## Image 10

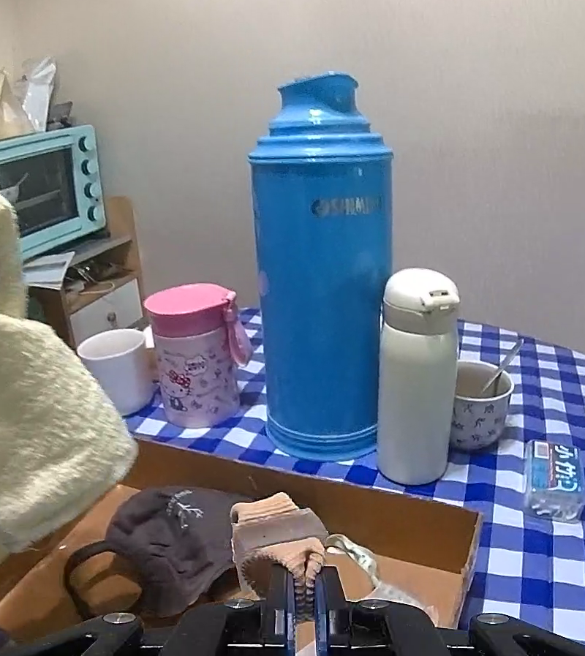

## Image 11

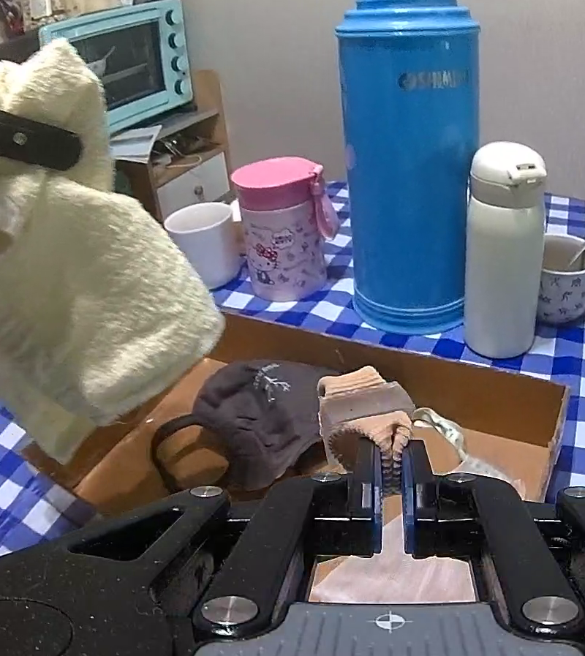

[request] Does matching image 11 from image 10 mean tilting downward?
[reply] yes
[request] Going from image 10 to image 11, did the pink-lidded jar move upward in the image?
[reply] yes
